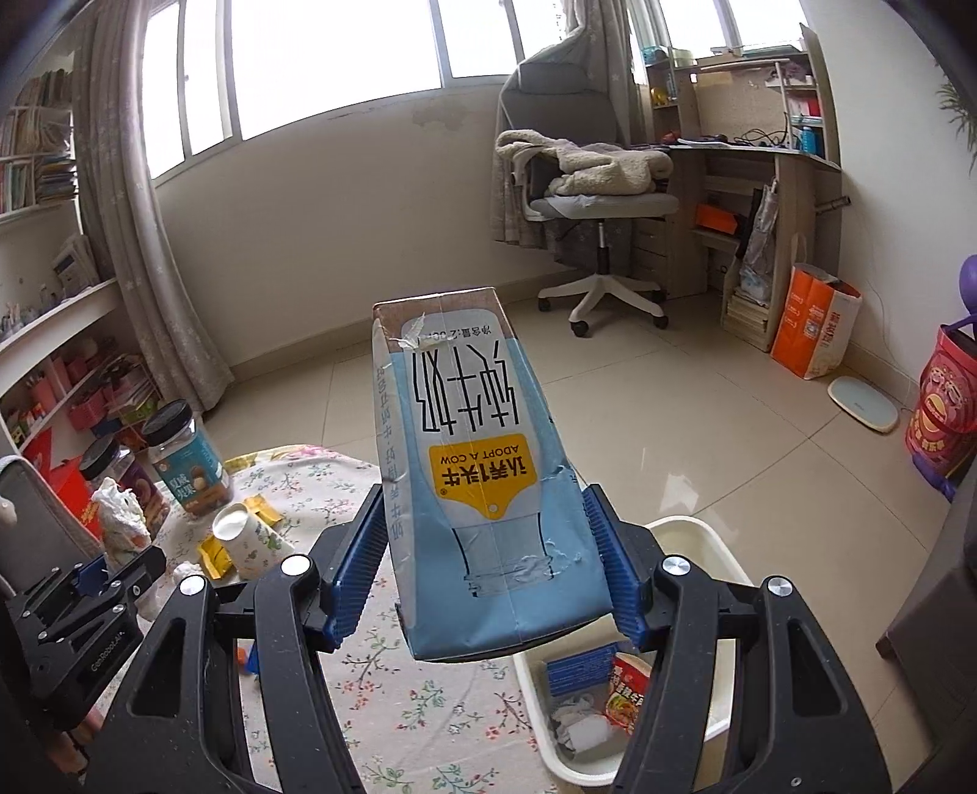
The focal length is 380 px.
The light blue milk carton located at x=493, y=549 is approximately 1.9 inches in width.
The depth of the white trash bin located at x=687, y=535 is 13.1 inches.
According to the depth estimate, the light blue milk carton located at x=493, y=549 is 3.3 inches from the camera.
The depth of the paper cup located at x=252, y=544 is 12.6 inches.
